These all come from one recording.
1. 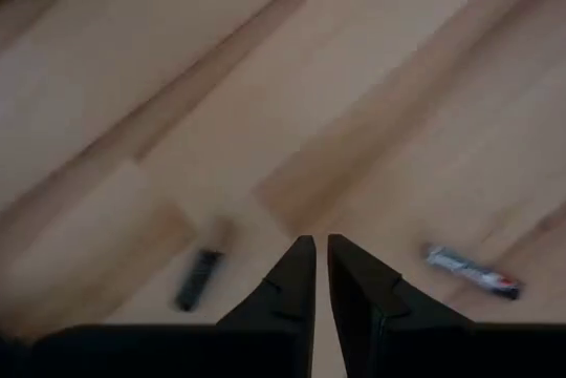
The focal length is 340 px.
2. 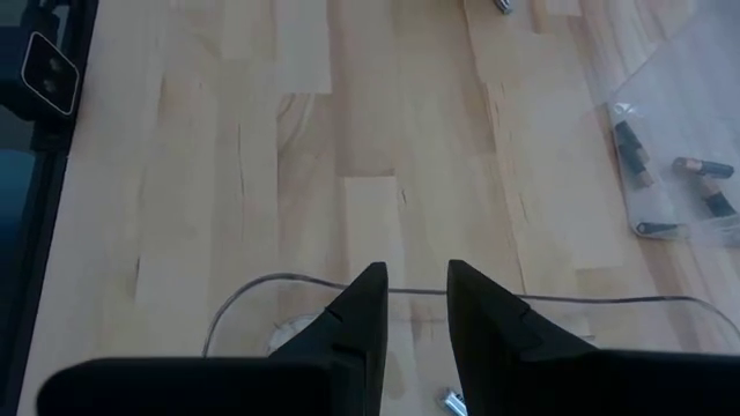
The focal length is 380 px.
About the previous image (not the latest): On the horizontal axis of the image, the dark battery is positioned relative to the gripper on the left.
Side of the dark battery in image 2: right.
